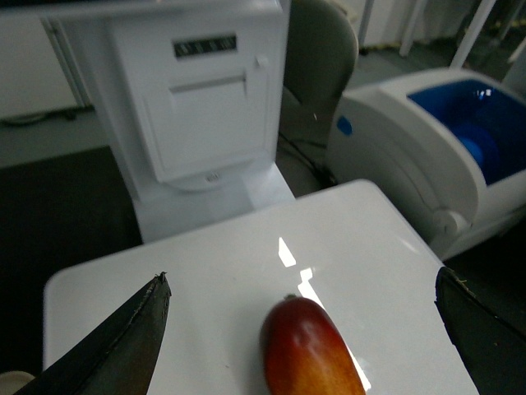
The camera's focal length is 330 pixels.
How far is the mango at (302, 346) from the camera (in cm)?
23.7
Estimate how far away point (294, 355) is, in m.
0.22
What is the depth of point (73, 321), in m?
0.29
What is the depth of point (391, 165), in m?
0.40
